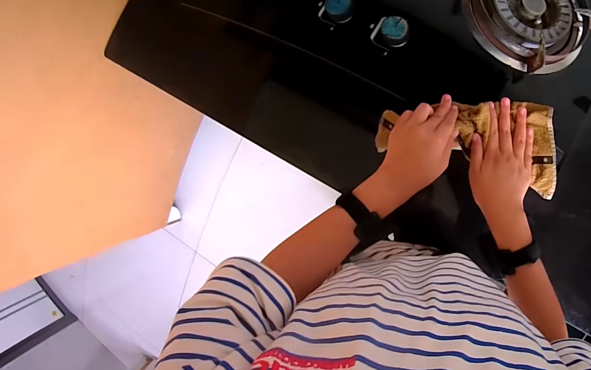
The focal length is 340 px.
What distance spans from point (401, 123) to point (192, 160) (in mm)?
1246

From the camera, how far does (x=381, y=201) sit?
39.5 centimetres

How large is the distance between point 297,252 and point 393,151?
0.174m

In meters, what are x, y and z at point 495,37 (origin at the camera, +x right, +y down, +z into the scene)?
(0.276, -0.225, 0.394)

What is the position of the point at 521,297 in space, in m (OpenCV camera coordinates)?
(0.283, 0.144, 0.341)

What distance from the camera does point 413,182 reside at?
39.7cm

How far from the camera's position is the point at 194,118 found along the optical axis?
50.13 inches

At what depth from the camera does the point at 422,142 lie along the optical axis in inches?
15.26

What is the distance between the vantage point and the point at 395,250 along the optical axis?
20.79 inches

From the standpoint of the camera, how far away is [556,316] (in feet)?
1.031

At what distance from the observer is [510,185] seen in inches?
14.89

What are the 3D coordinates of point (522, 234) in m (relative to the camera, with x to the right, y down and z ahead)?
(0.291, 0.062, 0.361)

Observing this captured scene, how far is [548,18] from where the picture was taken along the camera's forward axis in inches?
14.39

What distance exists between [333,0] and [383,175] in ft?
0.861

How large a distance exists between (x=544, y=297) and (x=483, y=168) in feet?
0.642

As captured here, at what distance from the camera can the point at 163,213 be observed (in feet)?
4.890
